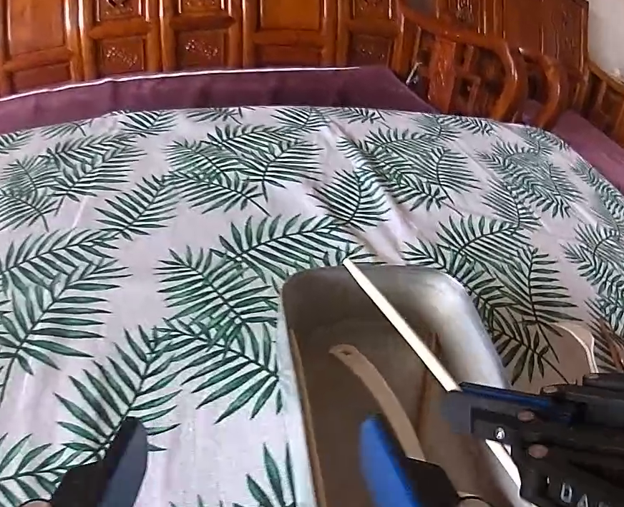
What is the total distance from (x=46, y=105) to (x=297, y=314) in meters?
0.955

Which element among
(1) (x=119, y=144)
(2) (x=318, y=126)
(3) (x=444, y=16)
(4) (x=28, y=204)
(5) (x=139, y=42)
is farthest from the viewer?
(3) (x=444, y=16)

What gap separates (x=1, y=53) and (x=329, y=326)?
1.241 meters

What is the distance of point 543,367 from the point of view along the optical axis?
0.305m

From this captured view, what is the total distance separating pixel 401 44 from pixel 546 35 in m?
0.621

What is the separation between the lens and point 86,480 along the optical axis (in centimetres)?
7.8

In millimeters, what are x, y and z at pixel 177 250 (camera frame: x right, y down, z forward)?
(-110, -3, 349)

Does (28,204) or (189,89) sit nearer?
(28,204)

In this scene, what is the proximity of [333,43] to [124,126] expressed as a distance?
845 mm

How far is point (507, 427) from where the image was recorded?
155 mm

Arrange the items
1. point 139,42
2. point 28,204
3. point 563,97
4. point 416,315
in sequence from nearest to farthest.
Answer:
point 416,315
point 28,204
point 563,97
point 139,42

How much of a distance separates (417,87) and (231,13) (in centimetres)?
53.6

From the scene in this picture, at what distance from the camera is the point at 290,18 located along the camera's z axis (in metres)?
1.121

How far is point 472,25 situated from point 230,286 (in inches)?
52.79

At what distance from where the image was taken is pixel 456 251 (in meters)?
0.397

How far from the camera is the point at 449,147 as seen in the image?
58.8 cm

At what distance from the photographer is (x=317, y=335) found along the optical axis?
0.963ft

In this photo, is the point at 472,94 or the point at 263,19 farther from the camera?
the point at 263,19

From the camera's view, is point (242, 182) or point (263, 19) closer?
point (242, 182)

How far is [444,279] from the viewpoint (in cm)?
28.2

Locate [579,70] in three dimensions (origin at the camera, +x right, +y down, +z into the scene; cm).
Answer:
(104.1, -73.1, 136.8)

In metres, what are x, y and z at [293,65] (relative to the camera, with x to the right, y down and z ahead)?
(-0.041, -0.536, 1.174)

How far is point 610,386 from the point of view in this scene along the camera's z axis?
0.166 meters
